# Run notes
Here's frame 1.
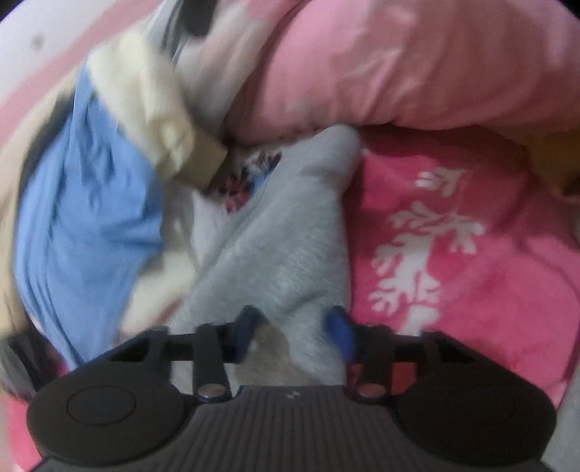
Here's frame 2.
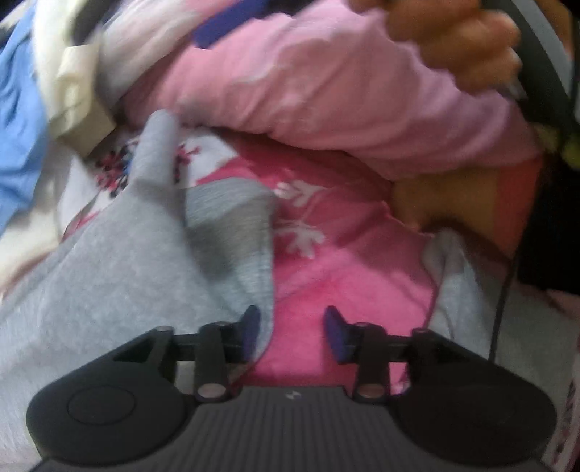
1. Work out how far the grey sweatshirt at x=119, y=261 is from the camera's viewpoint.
It's roughly 156 mm from the lens.
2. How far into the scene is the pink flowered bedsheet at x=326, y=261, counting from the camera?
About 210 mm from the camera.
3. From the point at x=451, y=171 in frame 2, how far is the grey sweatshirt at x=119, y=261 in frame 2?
Just about 297 mm.
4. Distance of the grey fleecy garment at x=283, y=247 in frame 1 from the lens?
About 155 mm.
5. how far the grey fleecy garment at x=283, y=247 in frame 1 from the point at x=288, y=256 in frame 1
That's roughly 6 mm.
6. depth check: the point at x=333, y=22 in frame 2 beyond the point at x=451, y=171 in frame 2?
No.
